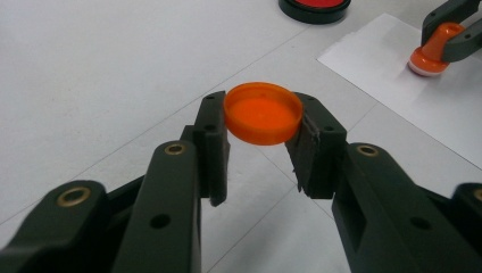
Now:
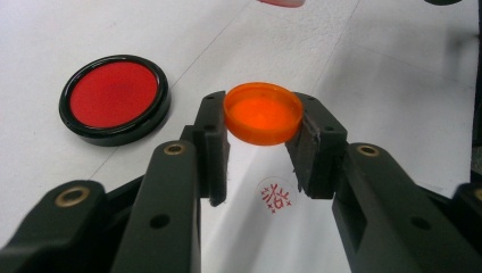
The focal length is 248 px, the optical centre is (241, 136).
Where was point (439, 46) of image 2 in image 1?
out of view
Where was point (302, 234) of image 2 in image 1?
[441, 95]
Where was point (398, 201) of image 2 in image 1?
on the gripper
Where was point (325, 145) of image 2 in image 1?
on the gripper
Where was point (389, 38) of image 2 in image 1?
out of view
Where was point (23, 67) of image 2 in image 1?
out of view
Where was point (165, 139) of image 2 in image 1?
[343, 28]
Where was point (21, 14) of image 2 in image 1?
out of view
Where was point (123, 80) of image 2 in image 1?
out of view
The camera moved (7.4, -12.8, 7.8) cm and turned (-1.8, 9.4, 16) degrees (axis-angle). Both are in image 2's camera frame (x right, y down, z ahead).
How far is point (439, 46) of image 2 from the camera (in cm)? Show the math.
In image 1: out of view, so can't triangulate
Estimated depth ≈ 21.2 cm
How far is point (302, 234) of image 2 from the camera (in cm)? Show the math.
In image 1: (441, 95)
Lens distortion: small
Without the rotation = (441, 95) rotated by (1.8, -9.4, -16) degrees = (365, 48)
Parallax in y = 48 - 234 = -186 px
Pixels from centre = 48 - 136 = -88 px
Depth = (focal length × move down - pixels from centre × move ahead) / parallax = (248 × (-12.8) - (-88) × 7.8) / (-186) = (-3174.4 - (-686.4)) / (-186) = -2488 / (-186) = 13.4 cm
